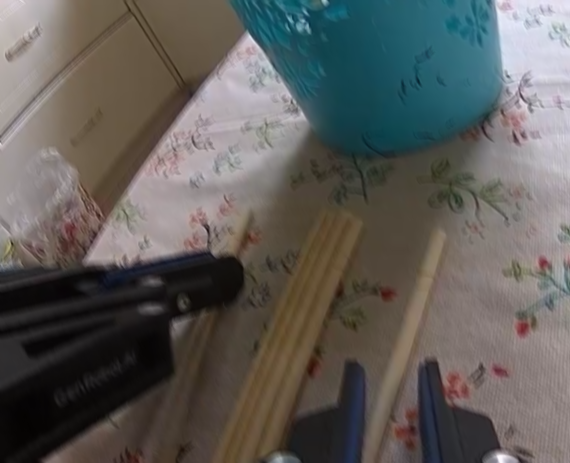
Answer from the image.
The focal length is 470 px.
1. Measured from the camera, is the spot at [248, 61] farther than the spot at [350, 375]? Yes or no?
yes
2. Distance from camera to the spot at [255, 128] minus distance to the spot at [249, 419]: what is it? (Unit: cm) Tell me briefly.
13.5 cm behind.
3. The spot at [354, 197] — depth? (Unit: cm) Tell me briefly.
Looks like 19.4 cm.
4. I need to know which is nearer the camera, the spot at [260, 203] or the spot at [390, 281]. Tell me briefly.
The spot at [390, 281], I think.
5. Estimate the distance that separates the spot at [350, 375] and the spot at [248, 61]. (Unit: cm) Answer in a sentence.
The distance is about 30.4 cm.
